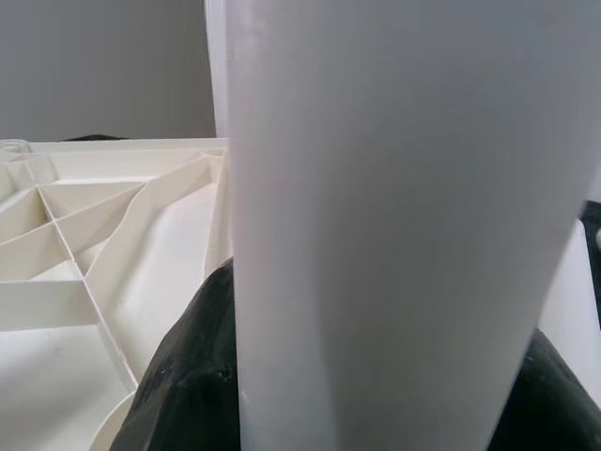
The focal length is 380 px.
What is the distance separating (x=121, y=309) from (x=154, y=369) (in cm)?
17.9

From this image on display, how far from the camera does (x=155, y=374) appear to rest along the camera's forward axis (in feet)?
0.19

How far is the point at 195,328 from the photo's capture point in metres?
0.06

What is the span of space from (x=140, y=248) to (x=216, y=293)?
239mm

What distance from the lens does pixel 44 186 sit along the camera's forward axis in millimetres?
366

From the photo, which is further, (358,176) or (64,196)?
(64,196)

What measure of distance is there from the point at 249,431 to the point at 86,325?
18.7 cm

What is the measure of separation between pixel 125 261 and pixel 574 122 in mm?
269

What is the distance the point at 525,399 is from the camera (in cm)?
6.2

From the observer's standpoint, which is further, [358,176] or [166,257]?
[166,257]

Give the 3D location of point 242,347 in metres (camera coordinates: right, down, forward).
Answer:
(-0.009, 0.020, 0.060)

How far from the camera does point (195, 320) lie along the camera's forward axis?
0.06 m

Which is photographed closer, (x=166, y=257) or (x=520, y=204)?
(x=520, y=204)

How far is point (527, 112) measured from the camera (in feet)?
0.14

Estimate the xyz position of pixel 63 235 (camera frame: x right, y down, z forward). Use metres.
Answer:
(-0.166, 0.013, 0.269)

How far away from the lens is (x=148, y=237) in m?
0.29

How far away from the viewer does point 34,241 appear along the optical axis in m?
0.26

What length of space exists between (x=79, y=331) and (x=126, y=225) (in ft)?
0.35

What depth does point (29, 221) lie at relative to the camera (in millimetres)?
313

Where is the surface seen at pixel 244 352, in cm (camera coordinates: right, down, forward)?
(-0.9, 2.1, 6.0)

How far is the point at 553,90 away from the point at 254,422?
60 millimetres
